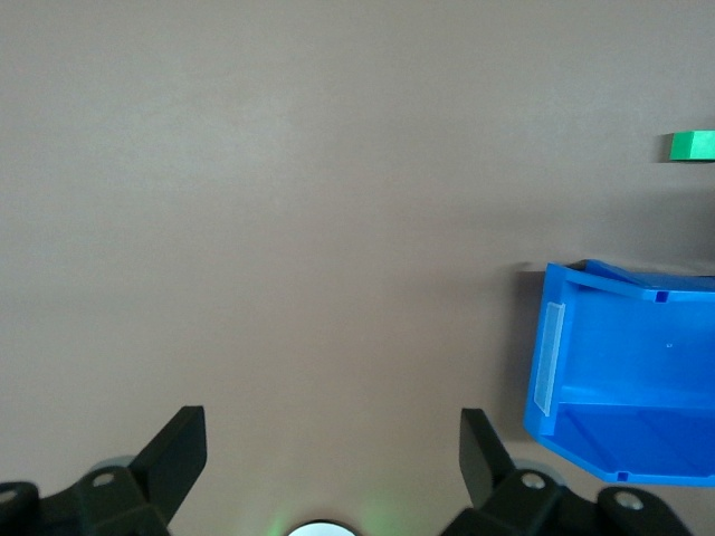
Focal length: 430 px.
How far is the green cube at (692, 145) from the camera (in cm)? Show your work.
Actual size: about 3.4 cm
Edges: (692, 131), (692, 160)
Size in pixels = 160 - 131 = 29 px
Depth = focal length * actual size / size in pixels = 430 * 3.4 / 29 = 50.4 cm
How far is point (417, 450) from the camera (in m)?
0.662
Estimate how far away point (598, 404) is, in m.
0.637
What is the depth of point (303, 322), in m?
0.621
